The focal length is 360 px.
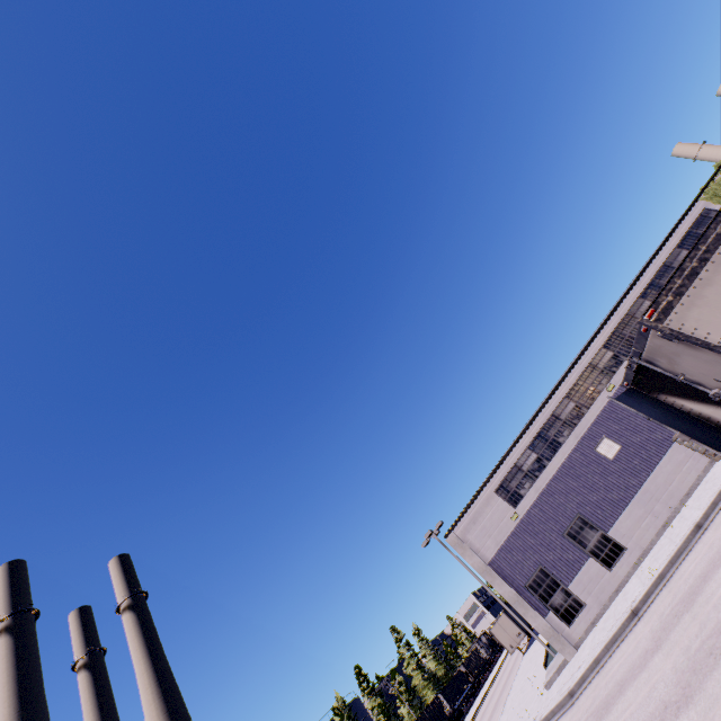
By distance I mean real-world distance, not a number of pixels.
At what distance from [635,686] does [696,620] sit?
2667mm

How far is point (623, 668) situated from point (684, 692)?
204 inches

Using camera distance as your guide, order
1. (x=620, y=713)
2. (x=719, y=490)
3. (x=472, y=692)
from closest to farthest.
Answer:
(x=620, y=713)
(x=719, y=490)
(x=472, y=692)

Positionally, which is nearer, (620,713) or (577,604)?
(620,713)

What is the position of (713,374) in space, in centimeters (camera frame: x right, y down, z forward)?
(429, 17, 438)

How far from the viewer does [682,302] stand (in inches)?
165

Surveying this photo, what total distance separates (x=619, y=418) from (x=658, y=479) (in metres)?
3.47

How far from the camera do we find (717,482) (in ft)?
50.3

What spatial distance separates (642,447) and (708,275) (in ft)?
65.2

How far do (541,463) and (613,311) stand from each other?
1056cm

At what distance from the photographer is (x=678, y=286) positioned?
424 cm

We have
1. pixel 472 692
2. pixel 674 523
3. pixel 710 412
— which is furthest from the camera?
pixel 472 692

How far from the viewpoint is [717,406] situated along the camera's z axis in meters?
5.73

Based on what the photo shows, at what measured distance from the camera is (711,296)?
407 cm

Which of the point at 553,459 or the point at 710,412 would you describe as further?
the point at 553,459

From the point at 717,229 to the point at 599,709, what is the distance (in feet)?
49.0

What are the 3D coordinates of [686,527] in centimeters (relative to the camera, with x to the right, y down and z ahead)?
(1353, 694, 1495)

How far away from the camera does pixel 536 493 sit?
68.9 ft

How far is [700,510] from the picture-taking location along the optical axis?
583 inches

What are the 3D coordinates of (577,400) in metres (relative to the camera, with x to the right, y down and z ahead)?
(13.21, 2.44, 21.95)

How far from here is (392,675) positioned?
69438mm

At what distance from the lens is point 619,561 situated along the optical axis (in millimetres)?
18250

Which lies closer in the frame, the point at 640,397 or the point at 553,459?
the point at 640,397
